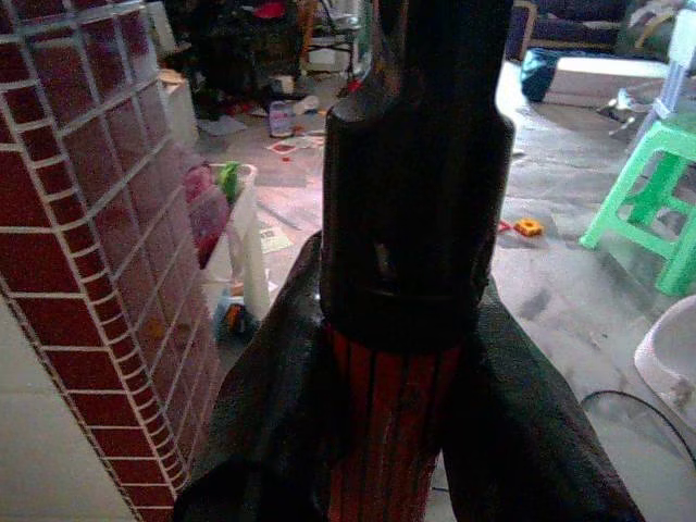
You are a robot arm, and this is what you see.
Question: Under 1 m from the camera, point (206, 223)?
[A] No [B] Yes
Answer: B

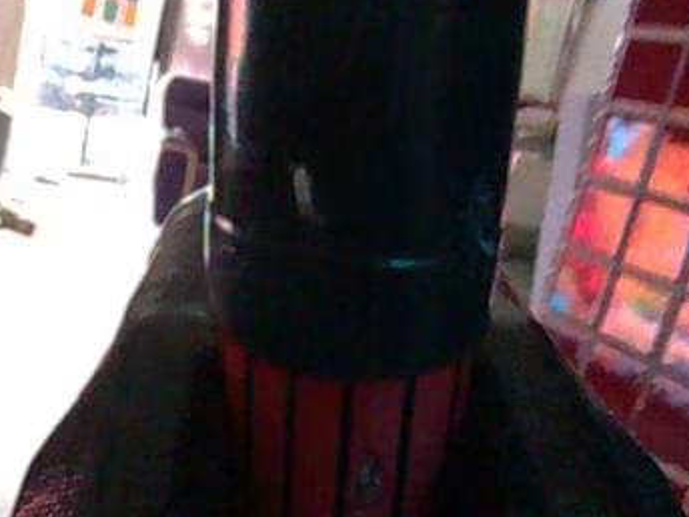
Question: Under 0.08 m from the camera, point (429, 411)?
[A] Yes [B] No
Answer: A

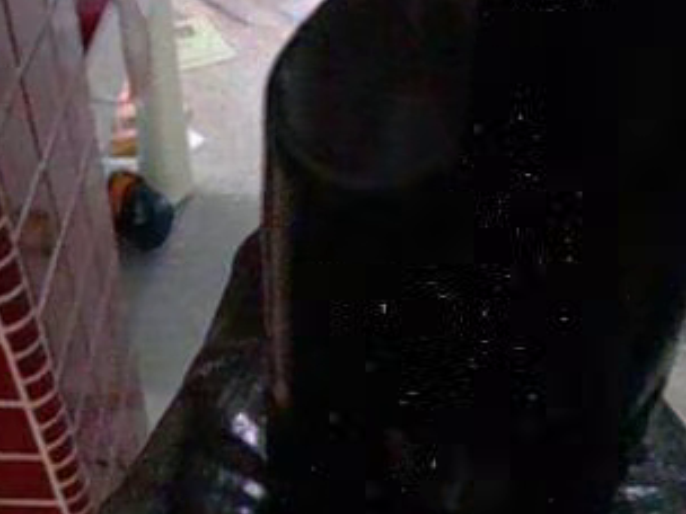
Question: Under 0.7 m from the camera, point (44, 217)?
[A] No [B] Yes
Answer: B

